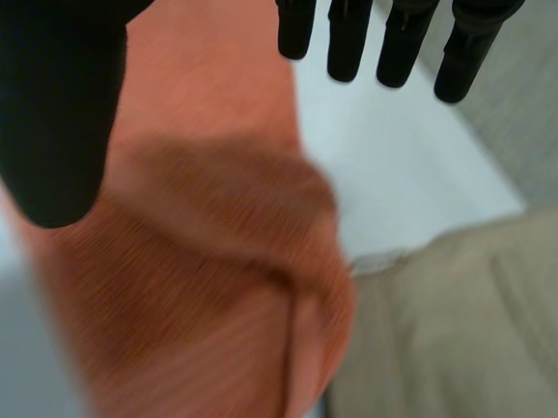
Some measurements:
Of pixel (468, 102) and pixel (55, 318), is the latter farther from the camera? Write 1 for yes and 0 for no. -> 0
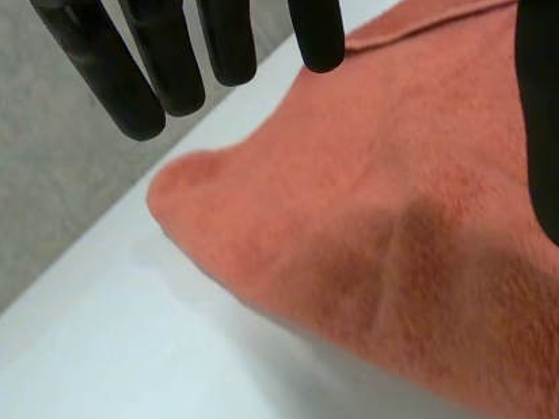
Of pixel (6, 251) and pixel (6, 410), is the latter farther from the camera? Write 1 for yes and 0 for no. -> 0
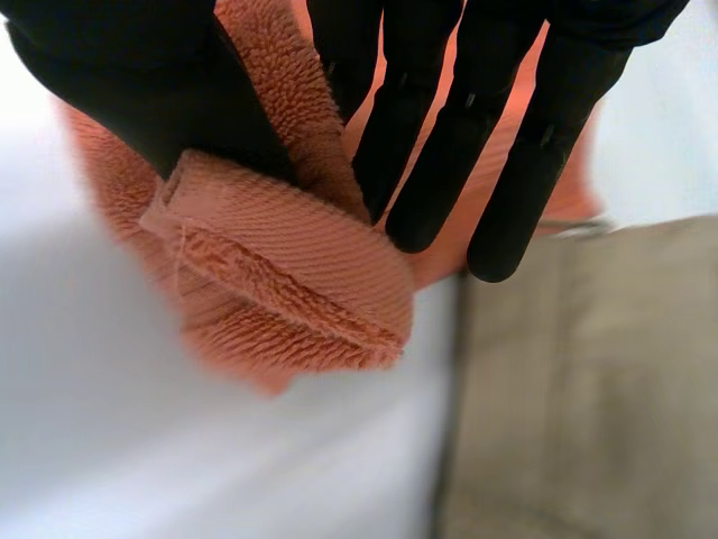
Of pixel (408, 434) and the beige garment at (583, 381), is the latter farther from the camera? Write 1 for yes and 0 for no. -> 0
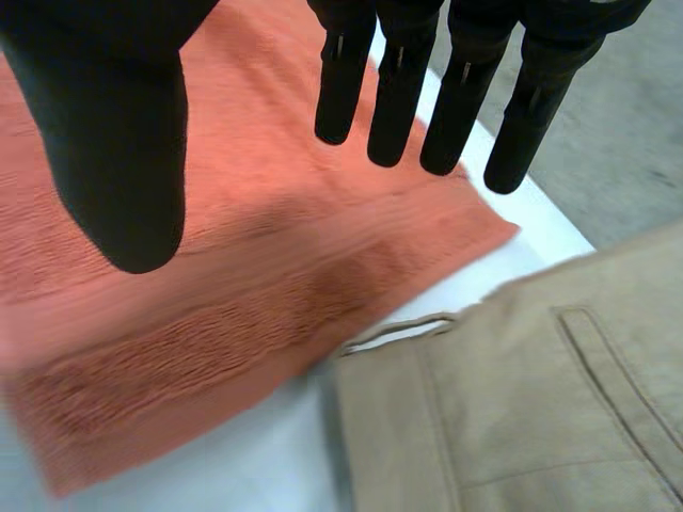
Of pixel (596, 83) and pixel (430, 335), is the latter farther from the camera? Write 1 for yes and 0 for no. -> 0
